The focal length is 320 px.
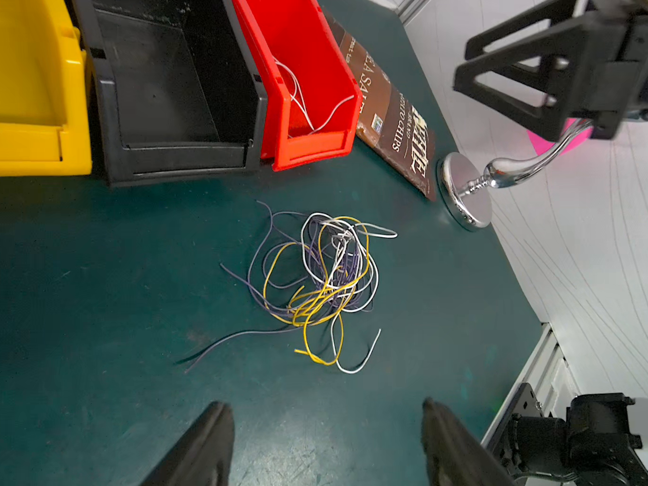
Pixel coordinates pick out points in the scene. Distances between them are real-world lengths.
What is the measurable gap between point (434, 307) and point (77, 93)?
428 millimetres

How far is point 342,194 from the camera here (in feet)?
1.310

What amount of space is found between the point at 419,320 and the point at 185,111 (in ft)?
1.140

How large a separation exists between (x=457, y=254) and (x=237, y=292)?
1.273ft

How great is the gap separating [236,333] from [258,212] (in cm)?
11.1

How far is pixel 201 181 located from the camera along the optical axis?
0.949 feet

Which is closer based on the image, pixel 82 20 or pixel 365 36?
pixel 82 20

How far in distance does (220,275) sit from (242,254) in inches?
1.12

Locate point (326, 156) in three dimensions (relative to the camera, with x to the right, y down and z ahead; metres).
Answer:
(0.002, -0.089, 0.348)

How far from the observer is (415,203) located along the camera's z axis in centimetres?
49.8

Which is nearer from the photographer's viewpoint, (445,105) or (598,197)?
(598,197)

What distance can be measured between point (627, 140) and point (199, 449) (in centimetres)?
73.0

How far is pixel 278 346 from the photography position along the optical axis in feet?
0.931

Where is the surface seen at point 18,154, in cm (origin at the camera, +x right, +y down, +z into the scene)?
(-17.7, -4.8, 18.5)

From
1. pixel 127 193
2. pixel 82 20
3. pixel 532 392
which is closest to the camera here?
pixel 82 20

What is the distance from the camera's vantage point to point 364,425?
313 millimetres

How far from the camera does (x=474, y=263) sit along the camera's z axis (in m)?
0.554

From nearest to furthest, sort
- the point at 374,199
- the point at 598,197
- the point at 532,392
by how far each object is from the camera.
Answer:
the point at 374,199 → the point at 532,392 → the point at 598,197

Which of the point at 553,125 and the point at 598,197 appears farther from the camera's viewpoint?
the point at 598,197

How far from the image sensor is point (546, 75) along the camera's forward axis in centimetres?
21.7

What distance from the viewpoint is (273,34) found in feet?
1.267

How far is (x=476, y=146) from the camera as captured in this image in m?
0.685

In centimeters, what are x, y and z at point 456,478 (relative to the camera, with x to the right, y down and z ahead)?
(2.9, 4.9, 7.0)
